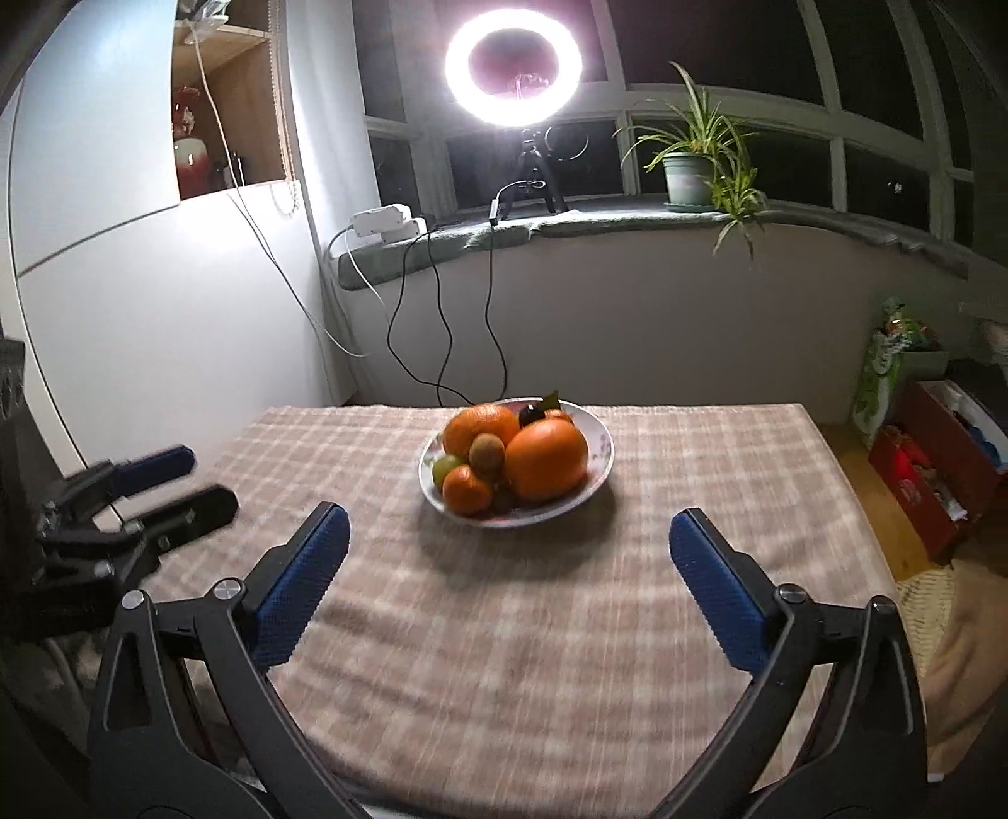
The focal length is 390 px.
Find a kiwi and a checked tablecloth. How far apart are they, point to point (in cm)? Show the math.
Kiwi: pixel (487, 452), depth ≈ 30.3 cm
Checked tablecloth: pixel (536, 662), depth ≈ 20.4 cm
Offset across the image ≈ 12.9 cm
Depth offset = 30.3 - 20.4 = 9.9 cm
Straight-line distance = √(offset across the image² + depth offset²) = √(12.9² + 9.9²) = 16.3 cm
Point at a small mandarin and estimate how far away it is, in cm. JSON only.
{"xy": [467, 490], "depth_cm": 28.4}
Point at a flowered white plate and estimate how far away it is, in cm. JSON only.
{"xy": [599, 441], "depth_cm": 35.2}
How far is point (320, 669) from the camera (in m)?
0.203
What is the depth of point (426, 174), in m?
1.260
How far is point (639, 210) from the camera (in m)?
0.708
